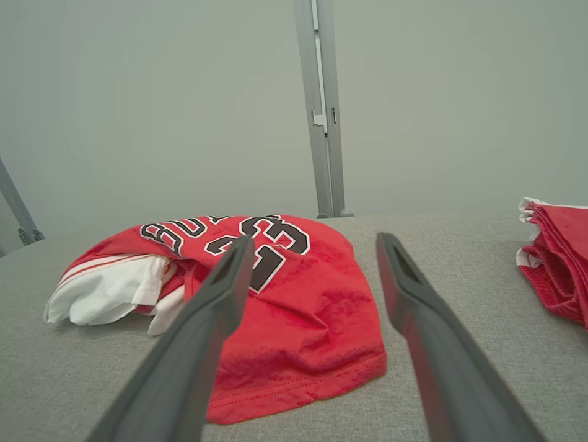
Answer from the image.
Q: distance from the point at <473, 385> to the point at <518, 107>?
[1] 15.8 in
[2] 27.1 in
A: 2
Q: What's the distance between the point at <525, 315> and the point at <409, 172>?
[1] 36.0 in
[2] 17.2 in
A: 2
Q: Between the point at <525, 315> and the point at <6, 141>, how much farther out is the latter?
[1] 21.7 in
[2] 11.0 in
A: 1
